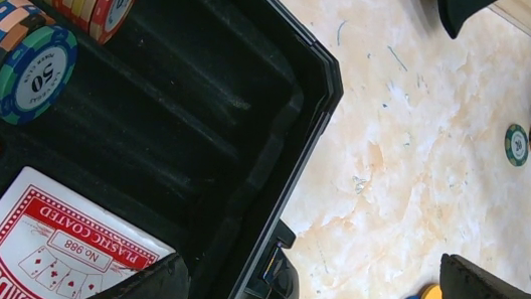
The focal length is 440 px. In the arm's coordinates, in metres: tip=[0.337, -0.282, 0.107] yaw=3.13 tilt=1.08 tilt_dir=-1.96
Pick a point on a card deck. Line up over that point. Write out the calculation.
Card deck: pixel (30, 261)
Spot straight below the gripper: (256, 262)
Offset right in the image ≈ -0.080 m
Offset up in the image ≈ 0.001 m
Image right, in the arm's axes = (cos(yaw), sin(yaw)) = (cos(3.13), sin(3.13)) = (-1.000, 0.012)
Image up, in the arm's axes = (-sin(yaw), cos(yaw)) = (-0.012, -1.000)
Move = offset right * image right + offset up * image up = -0.080 * (-1.000, 0.012) + 0.001 * (-0.012, -1.000) = (0.080, -0.002) m
Target = tip + move = (0.337, -0.282) + (0.080, -0.002) = (0.417, -0.284) m
Distance to move = sqrt(0.080^2 + (-0.002)^2) = 0.080 m
Already lined up (within 0.02 m)? 0.080 >= 0.02, so no
